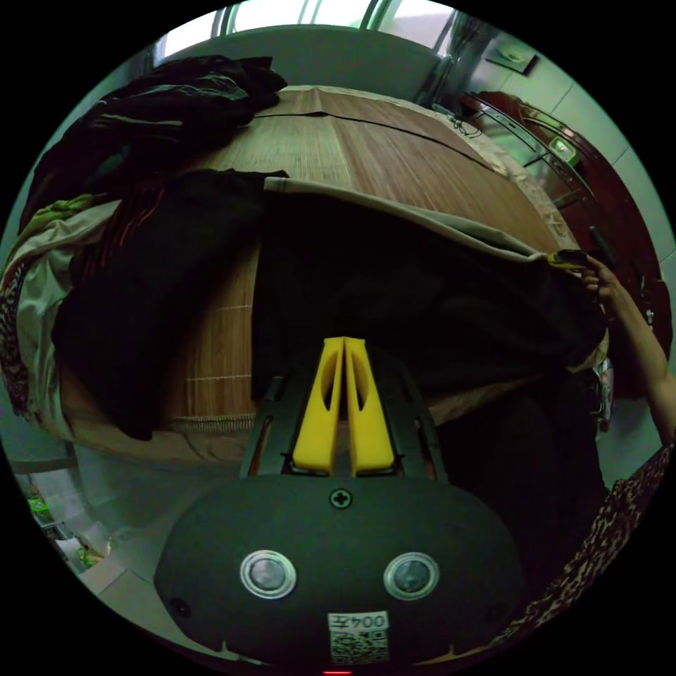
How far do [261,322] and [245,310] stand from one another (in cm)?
2.8

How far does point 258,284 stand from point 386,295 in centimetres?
15.7

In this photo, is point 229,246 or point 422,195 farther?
point 422,195

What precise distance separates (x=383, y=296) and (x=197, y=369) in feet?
0.770

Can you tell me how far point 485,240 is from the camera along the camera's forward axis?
31.8 cm

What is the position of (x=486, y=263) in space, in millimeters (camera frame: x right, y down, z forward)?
(259, -144, 278)

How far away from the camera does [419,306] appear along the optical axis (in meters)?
0.237

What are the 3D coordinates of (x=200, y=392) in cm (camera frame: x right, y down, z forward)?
(-15.6, 5.4, 18.6)

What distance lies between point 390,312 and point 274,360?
0.467ft

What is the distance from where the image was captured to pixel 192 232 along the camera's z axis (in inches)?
7.95

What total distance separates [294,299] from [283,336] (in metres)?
0.045

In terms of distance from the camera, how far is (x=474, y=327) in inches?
9.70

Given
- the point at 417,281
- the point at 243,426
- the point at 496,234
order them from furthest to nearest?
the point at 496,234 → the point at 417,281 → the point at 243,426

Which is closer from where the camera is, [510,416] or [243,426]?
[243,426]

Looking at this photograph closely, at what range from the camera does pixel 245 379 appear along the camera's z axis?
0.658 feet

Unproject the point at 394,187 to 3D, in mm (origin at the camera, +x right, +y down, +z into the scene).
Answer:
(117, -337, 340)

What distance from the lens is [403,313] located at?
9.12 inches

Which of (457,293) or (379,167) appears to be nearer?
(457,293)

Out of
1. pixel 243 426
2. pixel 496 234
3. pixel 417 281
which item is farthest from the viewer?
pixel 496 234

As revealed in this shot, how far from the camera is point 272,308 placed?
0.714 ft

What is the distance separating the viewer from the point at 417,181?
369 millimetres

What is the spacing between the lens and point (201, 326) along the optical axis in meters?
0.203

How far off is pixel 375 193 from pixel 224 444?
47.9 centimetres
